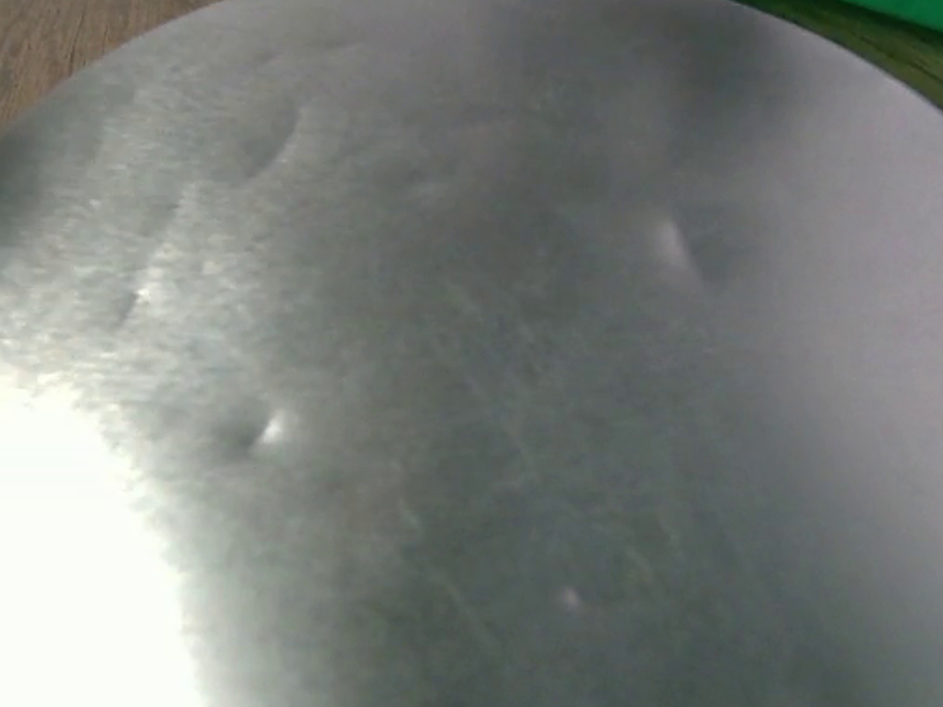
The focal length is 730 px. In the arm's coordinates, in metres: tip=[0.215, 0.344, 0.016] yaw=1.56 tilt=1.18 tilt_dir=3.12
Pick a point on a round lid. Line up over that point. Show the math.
Round lid: at (517, 363)
Spot straight below the gripper: (469, 580)
Gap right in the image ≈ 0.002 m
Gap up in the image ≈ -0.010 m (as if seen from straight overhead; perspective puts the point's pixel above the landing spot)
Image right, in the arm's axes = (cos(yaw), sin(yaw)) = (cos(1.56), sin(1.56)) = (0.011, 1.000)
Image up, in the arm's axes = (-sin(yaw), cos(yaw)) = (-1.000, 0.011)
Move = gap right × image right + gap up × image up = 0.002 × (0.011, 1.000) + (-0.010) × (-1.000, 0.011) = (0.010, 0.002) m
New position = tip + move = (0.215, 0.344) + (0.010, 0.002) = (0.225, 0.346) m
Length of the move = √(0.010² + 0.002²) = 0.010 m
Lined up before moving (within 0.02 m)? 0.010 < 0.02, so yes
